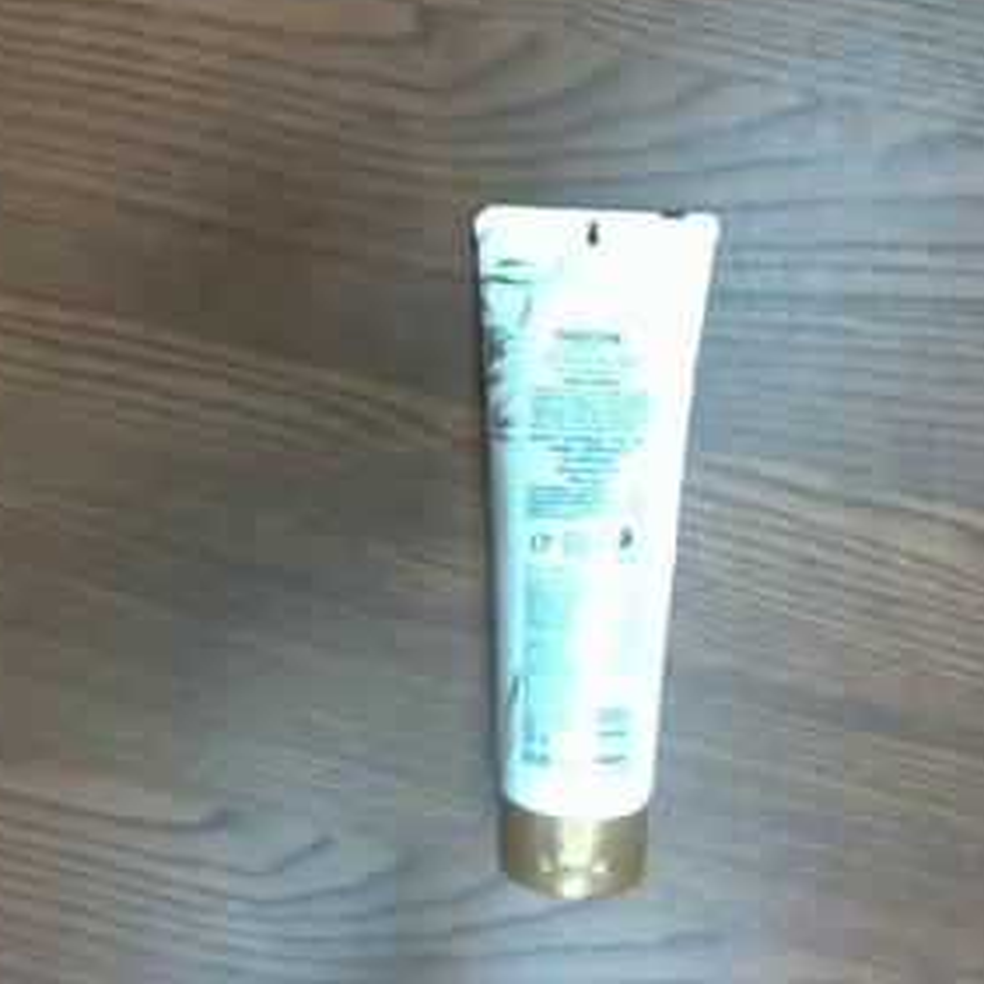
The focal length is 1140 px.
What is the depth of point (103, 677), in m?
0.40
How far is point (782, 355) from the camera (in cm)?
37.6
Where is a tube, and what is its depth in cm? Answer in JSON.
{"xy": [597, 278], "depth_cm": 36.5}
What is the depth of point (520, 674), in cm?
35.7
